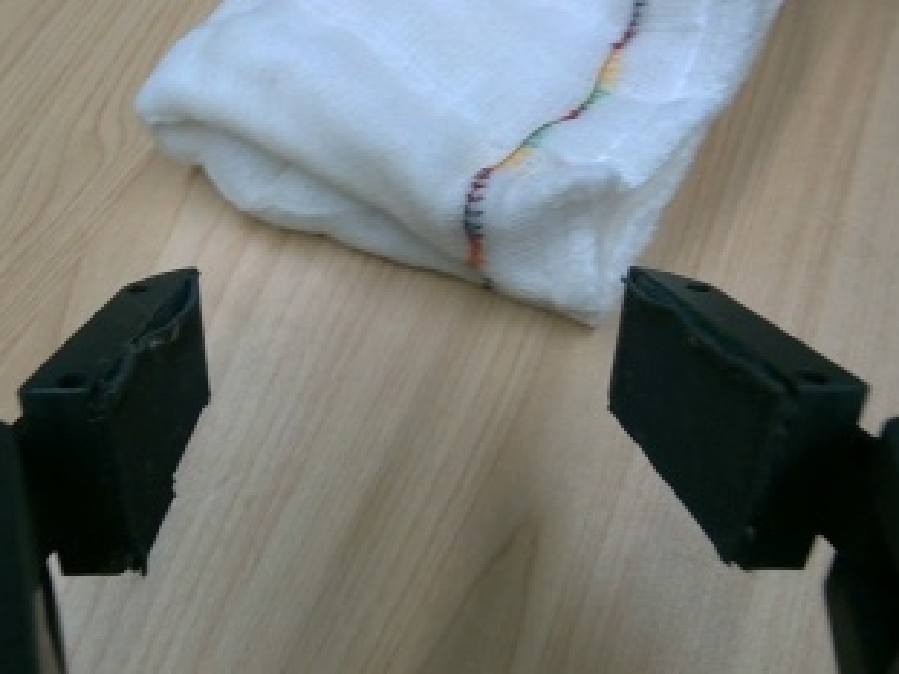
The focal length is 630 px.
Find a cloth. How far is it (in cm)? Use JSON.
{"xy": [449, 122], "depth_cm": 14.2}
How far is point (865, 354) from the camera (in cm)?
13.7
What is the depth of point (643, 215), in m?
0.146
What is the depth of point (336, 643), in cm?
12.6
